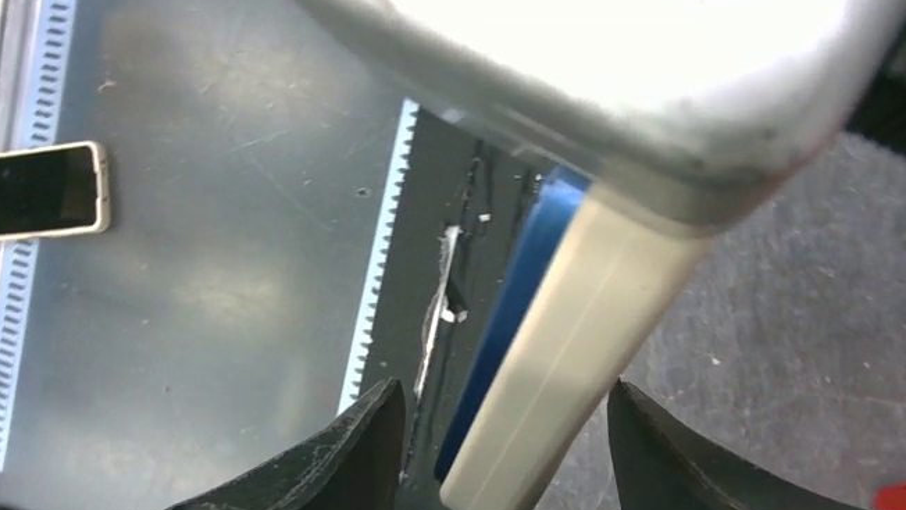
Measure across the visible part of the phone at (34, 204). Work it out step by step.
True size ≈ 8.0 cm
Opposite edges: (28, 149), (38, 236)
Apparent size = √((38 - 28)² + (236 - 149)²) = 88 px
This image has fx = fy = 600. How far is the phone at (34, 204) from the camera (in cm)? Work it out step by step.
Distance = focal length × true size / apparent size = 600 × 8.0 / 88 = 54.5 cm
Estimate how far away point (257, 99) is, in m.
0.498
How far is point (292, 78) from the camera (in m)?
0.489
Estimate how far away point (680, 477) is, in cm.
8.7
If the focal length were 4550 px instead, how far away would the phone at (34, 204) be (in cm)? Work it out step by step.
Distance = focal length × true size / apparent size = 4550 × 8.0 / 88 = 413.6 cm
